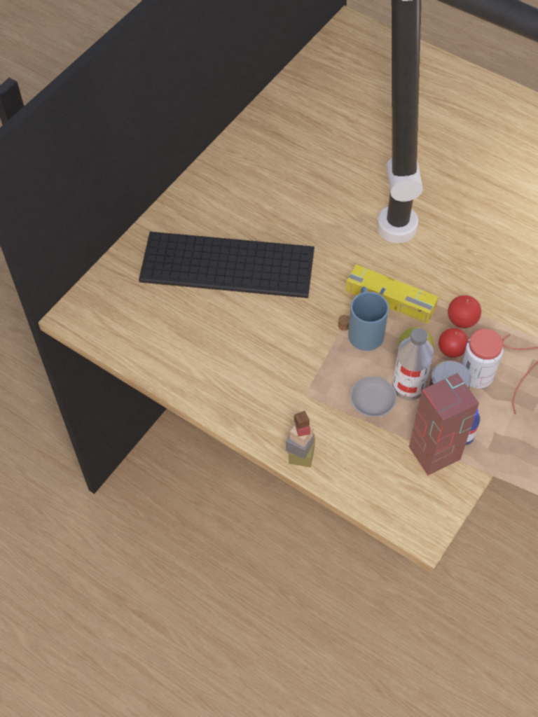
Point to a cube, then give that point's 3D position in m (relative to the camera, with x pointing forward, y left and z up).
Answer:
[301,419], at (1.875, -0.058, -0.109)

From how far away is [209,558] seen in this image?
277.5 cm

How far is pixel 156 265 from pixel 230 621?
0.987 metres

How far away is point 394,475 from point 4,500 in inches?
51.43

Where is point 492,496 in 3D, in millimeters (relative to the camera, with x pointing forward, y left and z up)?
(2863, -604, -373)

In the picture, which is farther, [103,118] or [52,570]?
[52,570]

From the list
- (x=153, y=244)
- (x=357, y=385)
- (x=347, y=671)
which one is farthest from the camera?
(x=347, y=671)

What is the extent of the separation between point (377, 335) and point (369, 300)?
2.87 inches

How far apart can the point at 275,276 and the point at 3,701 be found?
1264 mm

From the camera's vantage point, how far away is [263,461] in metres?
2.006

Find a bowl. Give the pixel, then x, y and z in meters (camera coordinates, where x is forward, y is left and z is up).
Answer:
(373, 396), at (2.073, -0.205, -0.075)

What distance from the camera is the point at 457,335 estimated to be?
2.086 meters

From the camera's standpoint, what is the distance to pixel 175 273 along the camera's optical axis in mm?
2219

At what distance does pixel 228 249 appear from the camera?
7.387ft

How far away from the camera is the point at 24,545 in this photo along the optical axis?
9.183 ft

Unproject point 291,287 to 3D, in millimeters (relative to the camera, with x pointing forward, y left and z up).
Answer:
(2198, -47, 148)

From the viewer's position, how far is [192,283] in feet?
7.248

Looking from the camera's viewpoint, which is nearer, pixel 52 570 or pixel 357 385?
pixel 357 385

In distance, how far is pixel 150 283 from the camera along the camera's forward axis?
222.3cm
